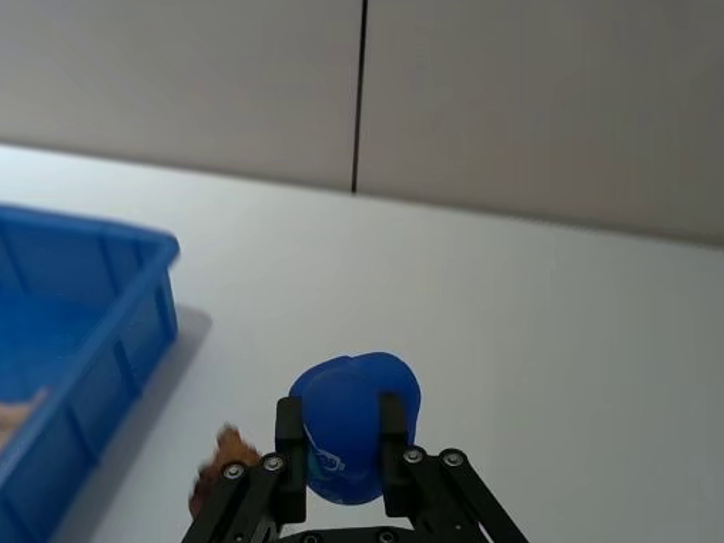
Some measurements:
From where this photo was taken, how far away is the spot at pixel 19,91? Answer: About 50.8 centimeters.
What's the z-distance of the spot at pixel 717,164 from the camera? Answer: About 43.8 centimeters.
Where in the image can you see a small blue round toy? Answer: 354,421
